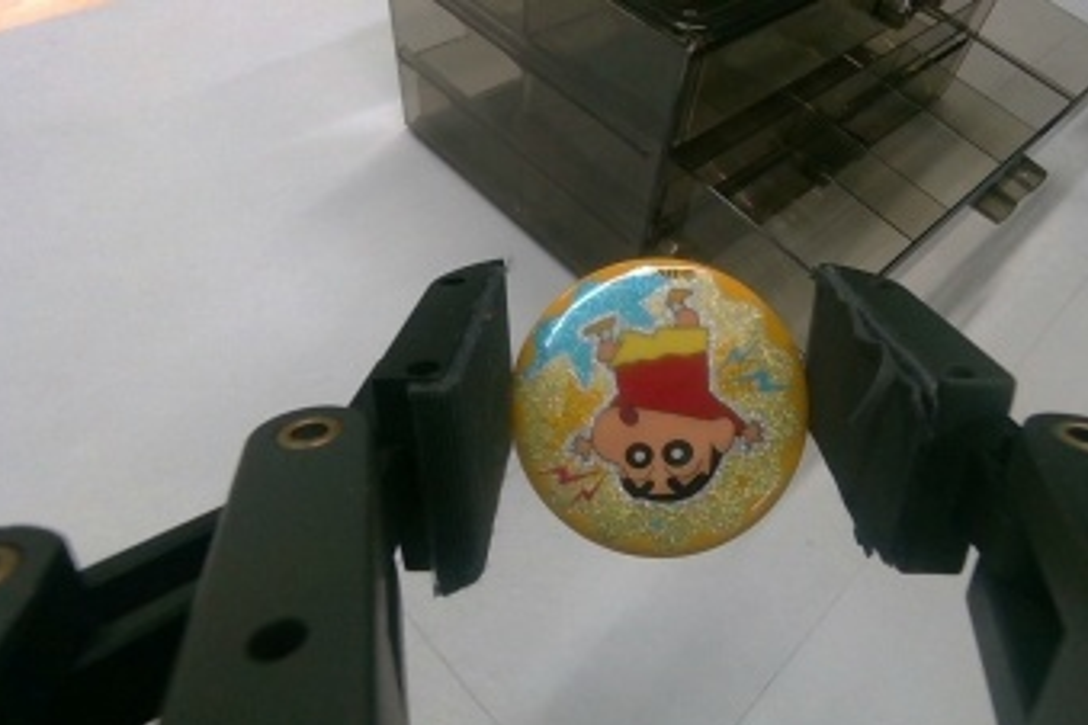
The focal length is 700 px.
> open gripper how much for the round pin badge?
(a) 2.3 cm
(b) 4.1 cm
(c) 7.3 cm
(b) 4.1 cm
